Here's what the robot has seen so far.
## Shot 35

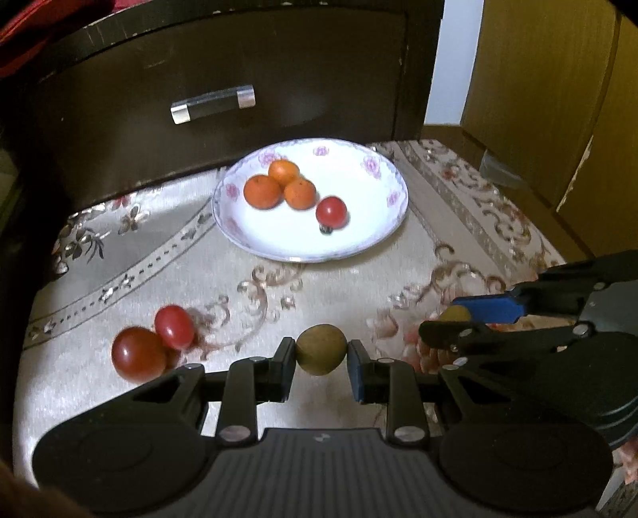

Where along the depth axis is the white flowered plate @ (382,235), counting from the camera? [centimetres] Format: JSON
{"answer_cm": 22.2}
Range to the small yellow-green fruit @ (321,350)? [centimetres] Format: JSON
{"answer_cm": 14.3}
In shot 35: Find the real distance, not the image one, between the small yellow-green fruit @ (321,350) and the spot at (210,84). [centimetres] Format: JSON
{"answer_cm": 28.2}
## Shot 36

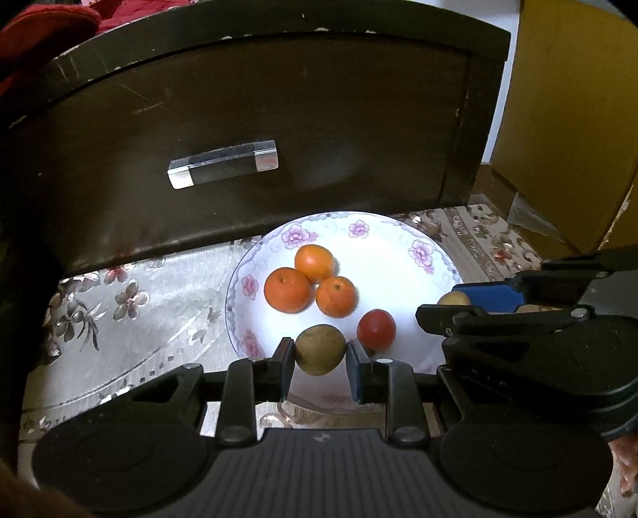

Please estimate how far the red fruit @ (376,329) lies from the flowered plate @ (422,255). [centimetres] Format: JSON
{"answer_cm": 8.8}
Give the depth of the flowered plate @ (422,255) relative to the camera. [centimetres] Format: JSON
{"answer_cm": 24.2}
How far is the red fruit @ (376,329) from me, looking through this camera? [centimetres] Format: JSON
{"answer_cm": 19.4}
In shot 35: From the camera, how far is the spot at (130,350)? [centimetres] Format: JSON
{"answer_cm": 16.0}
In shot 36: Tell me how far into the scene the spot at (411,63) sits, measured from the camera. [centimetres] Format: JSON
{"answer_cm": 19.0}
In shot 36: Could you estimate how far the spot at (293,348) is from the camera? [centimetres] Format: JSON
{"answer_cm": 13.9}
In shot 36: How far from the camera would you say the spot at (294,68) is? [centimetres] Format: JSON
{"answer_cm": 18.1}
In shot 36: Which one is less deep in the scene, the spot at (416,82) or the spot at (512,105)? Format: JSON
{"answer": "spot at (416,82)"}
